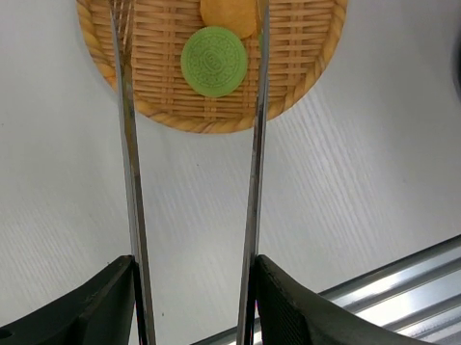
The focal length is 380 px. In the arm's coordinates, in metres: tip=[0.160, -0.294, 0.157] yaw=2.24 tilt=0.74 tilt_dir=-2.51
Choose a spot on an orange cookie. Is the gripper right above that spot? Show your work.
Orange cookie: at (227, 4)
Where the gripper would land: (188, 216)
Gap right in the picture ≈ 0.026 m
Gap up in the picture ≈ 0.146 m
Picture right, in the arm's axes = (cos(yaw), sin(yaw)) = (cos(2.24), sin(2.24)) = (-0.620, 0.784)
Picture up, in the arm's axes = (-sin(yaw), cos(yaw)) = (-0.784, -0.620)
Move = gap right * picture right + gap up * picture up = 0.026 * (-0.620, 0.784) + 0.146 * (-0.784, -0.620) = (-0.131, -0.070) m
Target = tip + move = (0.160, -0.294) + (-0.131, -0.070) = (0.029, -0.364) m
Distance to move = sqrt((-0.131)^2 + (-0.070)^2) = 0.149 m
Lined up (within 0.02 m)? 0.149 >= 0.02, so no
